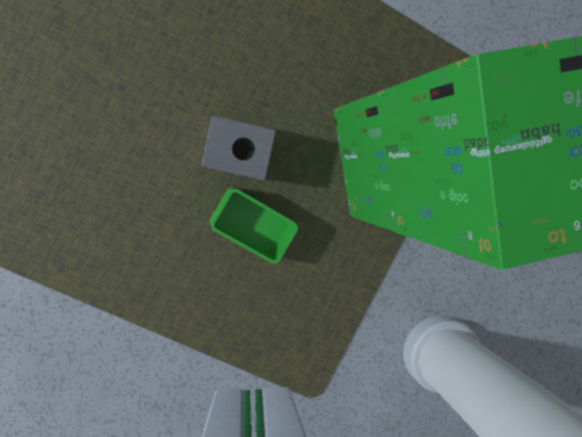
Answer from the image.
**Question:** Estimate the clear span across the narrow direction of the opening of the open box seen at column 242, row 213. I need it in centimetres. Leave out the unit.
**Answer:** 4

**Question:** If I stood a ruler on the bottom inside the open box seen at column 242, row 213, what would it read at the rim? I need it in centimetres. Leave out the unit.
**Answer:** 3

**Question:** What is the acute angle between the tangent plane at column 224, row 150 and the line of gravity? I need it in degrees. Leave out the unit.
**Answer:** 90

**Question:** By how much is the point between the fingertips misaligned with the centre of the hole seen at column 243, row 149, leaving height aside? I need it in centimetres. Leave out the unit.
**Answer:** 7

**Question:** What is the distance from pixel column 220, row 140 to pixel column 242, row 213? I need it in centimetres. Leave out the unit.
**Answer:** 10

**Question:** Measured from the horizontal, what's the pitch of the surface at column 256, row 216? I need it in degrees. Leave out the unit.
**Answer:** 0

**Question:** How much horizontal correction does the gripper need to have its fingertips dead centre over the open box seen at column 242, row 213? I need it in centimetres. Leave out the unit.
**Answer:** 5

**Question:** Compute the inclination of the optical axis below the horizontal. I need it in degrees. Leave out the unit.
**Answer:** 76

